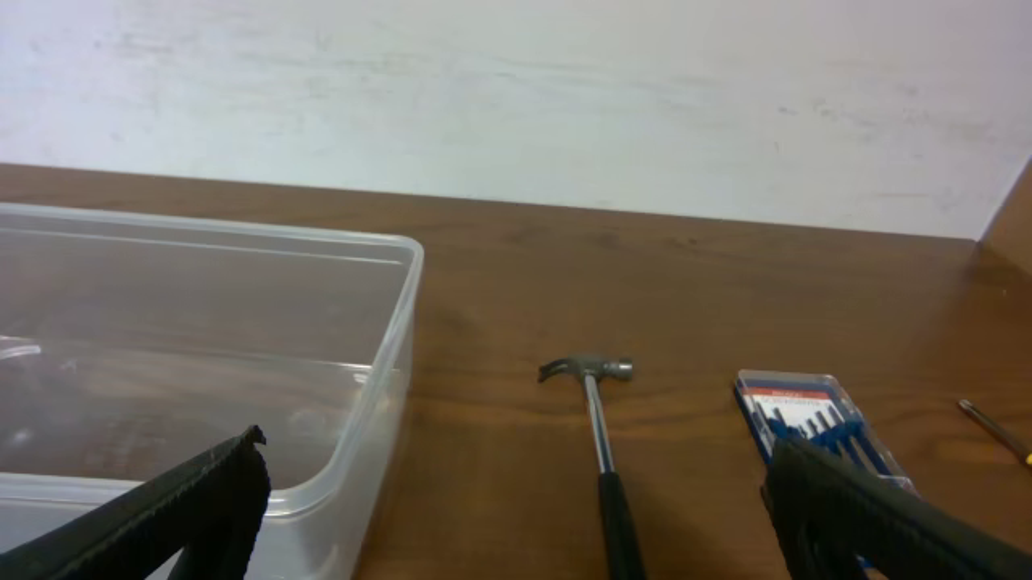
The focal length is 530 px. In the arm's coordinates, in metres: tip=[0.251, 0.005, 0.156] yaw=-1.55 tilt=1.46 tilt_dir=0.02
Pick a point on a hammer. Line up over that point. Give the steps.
Hammer: at (600, 443)
Spot straight below the gripper: below the image
Error right in the image ≈ 0.059 m
Error up in the image ≈ 0.160 m
Image right, in the arm's axes = (cos(yaw), sin(yaw)) = (cos(-1.55), sin(-1.55)) = (0.021, -1.000)
Image up, in the arm's axes = (-sin(yaw), cos(yaw)) = (1.000, 0.021)
Move = error right × image right + error up × image up = 0.059 × (0.021, -1.000) + 0.160 × (1.000, 0.021) = (0.161, -0.056) m
Goal = tip + move = (0.251, 0.005) + (0.161, -0.056) = (0.412, -0.051) m
Distance to move = √(0.161² + (-0.056)²) = 0.170 m
Already lined up (within 0.02 m)? 0.170 ≥ 0.02, so no
